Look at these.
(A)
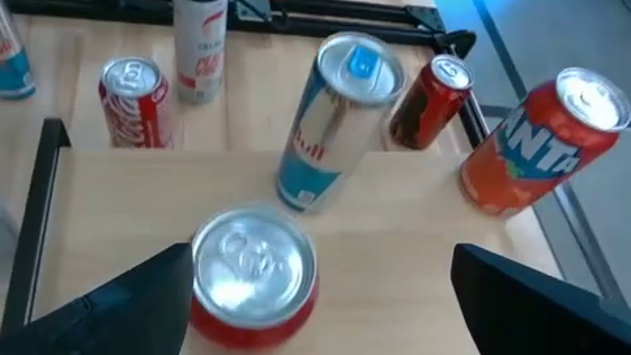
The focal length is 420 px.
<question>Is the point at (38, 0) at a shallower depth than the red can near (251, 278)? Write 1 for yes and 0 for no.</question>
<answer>0</answer>
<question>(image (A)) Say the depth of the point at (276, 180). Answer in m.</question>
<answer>0.345</answer>
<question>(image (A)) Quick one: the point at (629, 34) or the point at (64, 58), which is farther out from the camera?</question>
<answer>point at (629, 34)</answer>
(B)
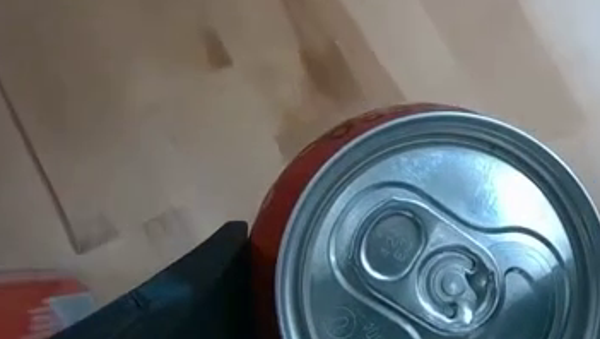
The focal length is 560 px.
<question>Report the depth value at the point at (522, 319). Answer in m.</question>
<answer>0.088</answer>
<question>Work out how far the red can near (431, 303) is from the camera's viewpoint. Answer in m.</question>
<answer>0.088</answer>
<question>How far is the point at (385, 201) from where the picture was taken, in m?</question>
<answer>0.090</answer>
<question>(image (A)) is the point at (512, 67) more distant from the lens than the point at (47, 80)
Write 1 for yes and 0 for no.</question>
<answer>1</answer>
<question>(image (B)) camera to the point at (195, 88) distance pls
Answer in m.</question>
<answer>0.244</answer>
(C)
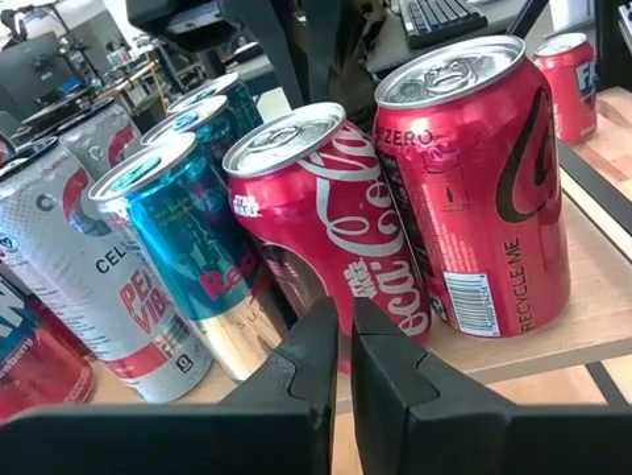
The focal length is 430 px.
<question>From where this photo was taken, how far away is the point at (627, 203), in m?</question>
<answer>0.187</answer>
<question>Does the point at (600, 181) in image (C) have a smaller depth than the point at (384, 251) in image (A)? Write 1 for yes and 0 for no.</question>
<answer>1</answer>
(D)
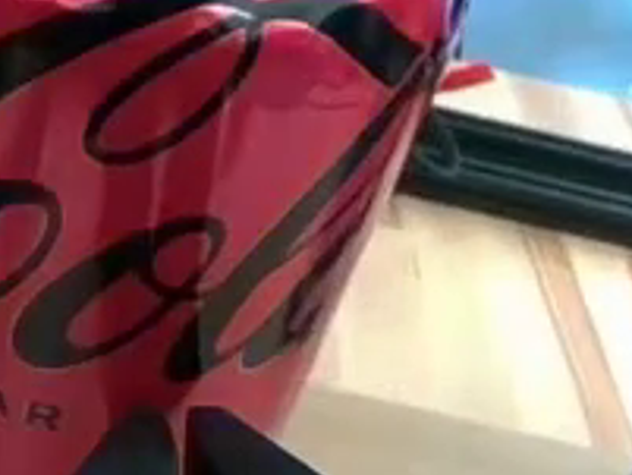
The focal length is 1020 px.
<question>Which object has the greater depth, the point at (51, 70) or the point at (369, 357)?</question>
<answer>point at (369, 357)</answer>
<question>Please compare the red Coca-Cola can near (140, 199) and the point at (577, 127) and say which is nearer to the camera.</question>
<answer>red Coca-Cola can near (140, 199)</answer>
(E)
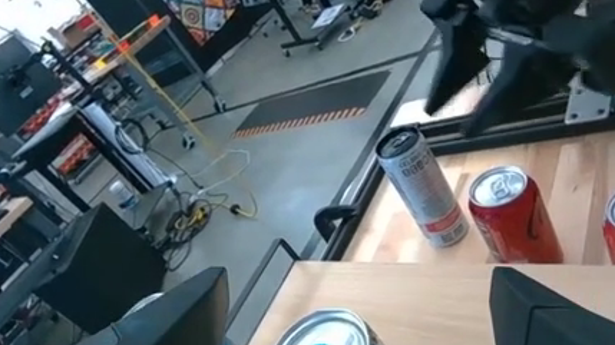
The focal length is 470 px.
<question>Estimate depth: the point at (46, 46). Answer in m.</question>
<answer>3.021</answer>
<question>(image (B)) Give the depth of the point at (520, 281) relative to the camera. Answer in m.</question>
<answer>0.089</answer>
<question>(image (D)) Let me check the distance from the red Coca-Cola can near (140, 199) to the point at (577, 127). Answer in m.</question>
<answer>0.629</answer>
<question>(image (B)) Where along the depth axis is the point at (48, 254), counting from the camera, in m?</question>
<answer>0.233</answer>
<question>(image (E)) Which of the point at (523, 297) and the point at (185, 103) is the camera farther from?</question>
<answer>point at (185, 103)</answer>
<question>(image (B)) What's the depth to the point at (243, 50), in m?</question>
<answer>0.246</answer>
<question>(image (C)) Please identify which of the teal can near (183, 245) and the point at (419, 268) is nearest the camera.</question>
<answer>teal can near (183, 245)</answer>
